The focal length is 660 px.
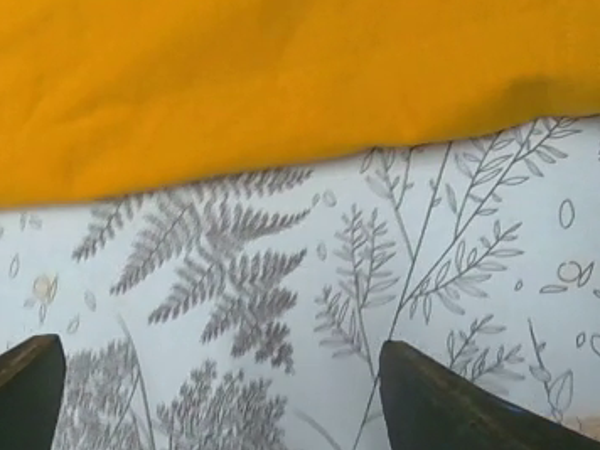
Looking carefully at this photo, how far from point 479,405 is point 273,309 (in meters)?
0.12

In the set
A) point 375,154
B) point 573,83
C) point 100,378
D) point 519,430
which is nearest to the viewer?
point 519,430

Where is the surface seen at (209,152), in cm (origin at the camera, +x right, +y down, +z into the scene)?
(-3.0, -2.4, 21.9)

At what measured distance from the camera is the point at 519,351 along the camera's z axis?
201mm

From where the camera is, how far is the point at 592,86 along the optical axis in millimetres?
179

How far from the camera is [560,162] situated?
0.20m

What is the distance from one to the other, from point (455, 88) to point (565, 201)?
0.148 ft

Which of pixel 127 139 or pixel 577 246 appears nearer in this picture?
pixel 577 246

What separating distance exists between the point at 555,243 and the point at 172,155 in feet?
0.40

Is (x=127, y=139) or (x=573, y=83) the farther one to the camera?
(x=127, y=139)

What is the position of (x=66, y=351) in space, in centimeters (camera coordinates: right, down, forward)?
(-8.8, 4.7, 23.8)

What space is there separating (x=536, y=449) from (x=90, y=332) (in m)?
0.18

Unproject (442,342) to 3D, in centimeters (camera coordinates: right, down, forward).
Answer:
(4.3, 3.6, 20.6)

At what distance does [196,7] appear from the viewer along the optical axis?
8.49 inches

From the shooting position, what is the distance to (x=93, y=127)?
0.743ft

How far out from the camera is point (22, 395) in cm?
12.4

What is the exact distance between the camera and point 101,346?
0.23 metres

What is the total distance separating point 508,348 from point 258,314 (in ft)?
0.26

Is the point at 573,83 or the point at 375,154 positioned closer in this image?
the point at 573,83

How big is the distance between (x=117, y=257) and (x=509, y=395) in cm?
13.7

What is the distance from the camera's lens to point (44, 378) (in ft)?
0.47

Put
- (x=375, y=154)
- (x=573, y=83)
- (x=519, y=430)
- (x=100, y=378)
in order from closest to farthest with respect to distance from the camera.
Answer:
(x=519, y=430) < (x=573, y=83) < (x=375, y=154) < (x=100, y=378)

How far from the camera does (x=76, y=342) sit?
23.7 cm
